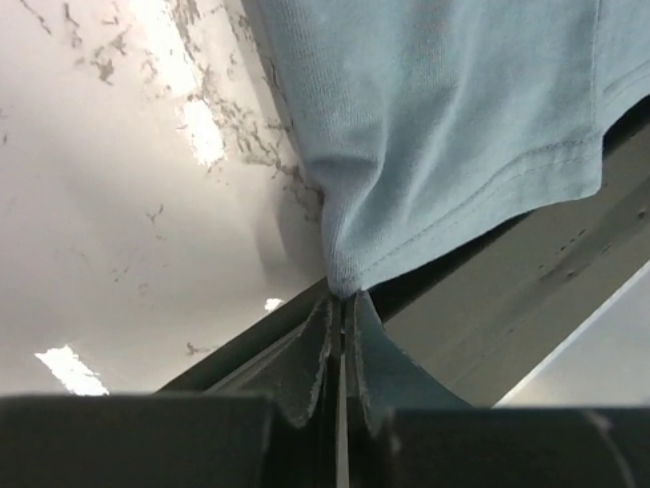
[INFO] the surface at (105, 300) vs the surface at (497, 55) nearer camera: The surface at (105, 300)
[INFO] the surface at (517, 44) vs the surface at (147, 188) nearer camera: The surface at (147, 188)
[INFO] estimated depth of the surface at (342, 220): 5.4 inches
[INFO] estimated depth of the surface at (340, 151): 5.1 inches
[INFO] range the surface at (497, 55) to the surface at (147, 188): 4.2 inches
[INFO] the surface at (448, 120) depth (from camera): 5.8 inches
